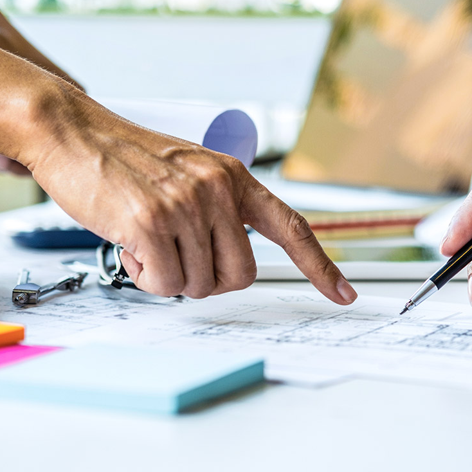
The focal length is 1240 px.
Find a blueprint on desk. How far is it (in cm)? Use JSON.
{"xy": [307, 333], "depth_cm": 60.8}
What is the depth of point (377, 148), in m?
1.152
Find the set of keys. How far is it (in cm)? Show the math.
Position in the image: (38, 291)
Opposite edges: (12, 294), (86, 276)
Apparent size = sqrt((86 - 12)^2 + (294 - 276)^2) = 76 px
Actual size: about 4.1 cm
Distance = focal length * actual size / apparent size = 1240 * 4.1 / 76 = 66.9 cm
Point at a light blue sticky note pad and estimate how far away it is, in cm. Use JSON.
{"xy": [125, 378], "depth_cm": 50.3}
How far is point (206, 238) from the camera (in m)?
0.629
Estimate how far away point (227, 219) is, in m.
0.633
